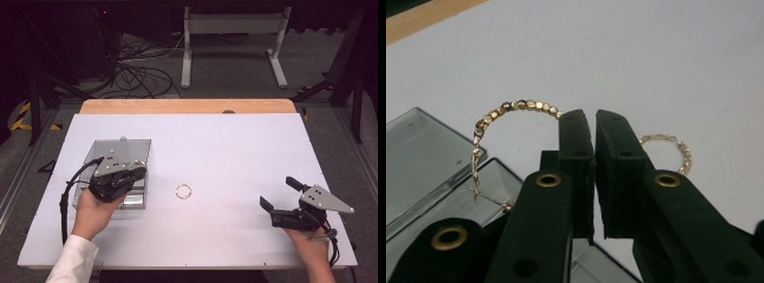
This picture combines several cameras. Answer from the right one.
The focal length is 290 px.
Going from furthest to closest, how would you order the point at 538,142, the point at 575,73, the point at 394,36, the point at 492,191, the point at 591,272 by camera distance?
the point at 394,36
the point at 575,73
the point at 538,142
the point at 492,191
the point at 591,272

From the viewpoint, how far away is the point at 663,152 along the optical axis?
235 millimetres

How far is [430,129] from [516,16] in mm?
193

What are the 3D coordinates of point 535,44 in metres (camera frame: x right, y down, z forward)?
(-0.044, -0.109, 0.331)

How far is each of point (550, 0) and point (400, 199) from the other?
0.309 m

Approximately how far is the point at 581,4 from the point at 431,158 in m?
0.275

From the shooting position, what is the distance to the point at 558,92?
279 mm

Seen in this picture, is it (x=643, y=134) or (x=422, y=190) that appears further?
(x=643, y=134)

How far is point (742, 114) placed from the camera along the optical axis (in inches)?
10.29

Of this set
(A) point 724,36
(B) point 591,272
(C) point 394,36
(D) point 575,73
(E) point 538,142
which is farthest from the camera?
(C) point 394,36

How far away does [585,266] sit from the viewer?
179 millimetres

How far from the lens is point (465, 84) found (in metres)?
0.288

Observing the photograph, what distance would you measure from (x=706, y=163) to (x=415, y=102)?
0.860ft

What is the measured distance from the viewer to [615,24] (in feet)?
1.158

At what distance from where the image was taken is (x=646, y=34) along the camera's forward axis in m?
0.340

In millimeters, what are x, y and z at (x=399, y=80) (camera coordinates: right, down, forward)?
(-179, -62, 294)

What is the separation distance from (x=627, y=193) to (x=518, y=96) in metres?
0.213

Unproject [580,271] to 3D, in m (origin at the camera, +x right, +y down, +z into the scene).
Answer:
(0.003, 0.079, 0.177)

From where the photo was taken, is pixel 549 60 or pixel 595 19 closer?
pixel 549 60

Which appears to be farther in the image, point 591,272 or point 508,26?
point 508,26

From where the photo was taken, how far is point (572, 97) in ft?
0.901

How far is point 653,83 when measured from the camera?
28.8 cm

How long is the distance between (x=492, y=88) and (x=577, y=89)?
0.271 ft
